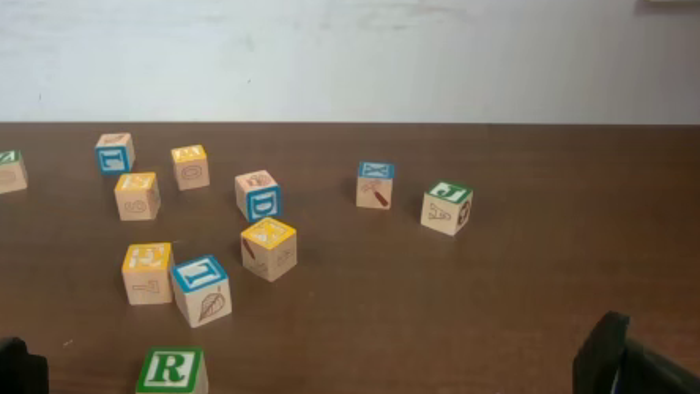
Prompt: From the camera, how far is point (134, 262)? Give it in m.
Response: 0.334 meters.

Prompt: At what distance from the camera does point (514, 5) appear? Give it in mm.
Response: 574 millimeters.

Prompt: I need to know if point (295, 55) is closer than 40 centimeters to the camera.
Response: No.

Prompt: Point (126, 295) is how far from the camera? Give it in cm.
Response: 35.1 centimeters.

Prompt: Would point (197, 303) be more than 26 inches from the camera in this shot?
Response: No.

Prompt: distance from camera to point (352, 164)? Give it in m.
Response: 0.535 meters.

